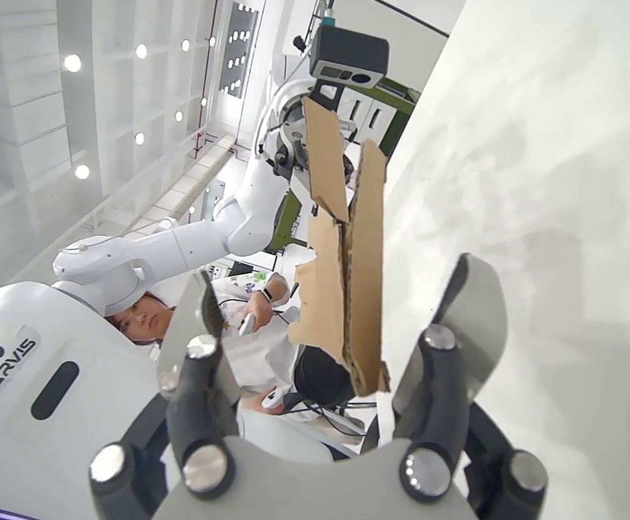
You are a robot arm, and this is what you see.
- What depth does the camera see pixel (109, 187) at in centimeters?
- Depth: 480.8 centimeters.
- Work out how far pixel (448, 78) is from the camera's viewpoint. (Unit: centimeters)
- 44.5 centimeters.
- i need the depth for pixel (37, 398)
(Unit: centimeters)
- Roughly 31.6 centimeters from the viewpoint.
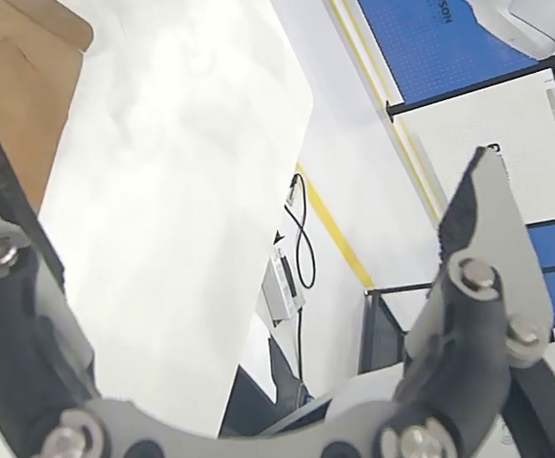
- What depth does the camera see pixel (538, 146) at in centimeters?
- Depth: 331.9 centimeters.
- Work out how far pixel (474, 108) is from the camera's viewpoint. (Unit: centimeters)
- 325.4 centimeters.
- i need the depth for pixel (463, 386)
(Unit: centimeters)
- Roughly 7.5 centimeters from the viewpoint.
